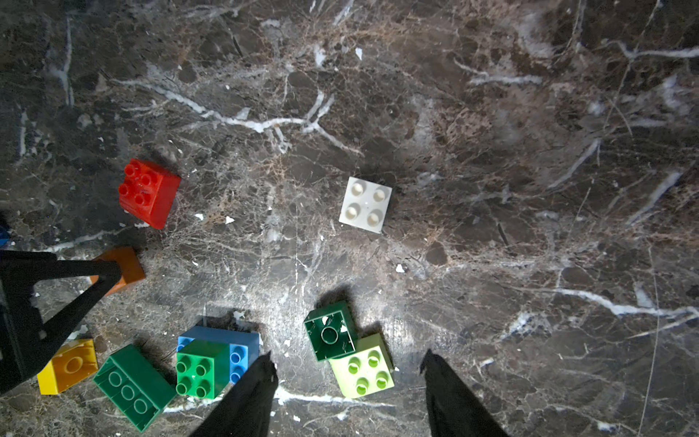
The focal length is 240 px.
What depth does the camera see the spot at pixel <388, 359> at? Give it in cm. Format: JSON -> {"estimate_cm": 19.7}
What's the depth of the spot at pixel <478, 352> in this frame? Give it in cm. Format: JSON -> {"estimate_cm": 19.3}
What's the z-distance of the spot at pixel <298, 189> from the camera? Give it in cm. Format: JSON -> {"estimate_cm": 20.2}
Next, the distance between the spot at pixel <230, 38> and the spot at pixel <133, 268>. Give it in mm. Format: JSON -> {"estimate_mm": 205}
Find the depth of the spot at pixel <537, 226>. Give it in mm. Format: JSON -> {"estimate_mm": 179}
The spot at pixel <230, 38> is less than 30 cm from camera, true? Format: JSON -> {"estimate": true}
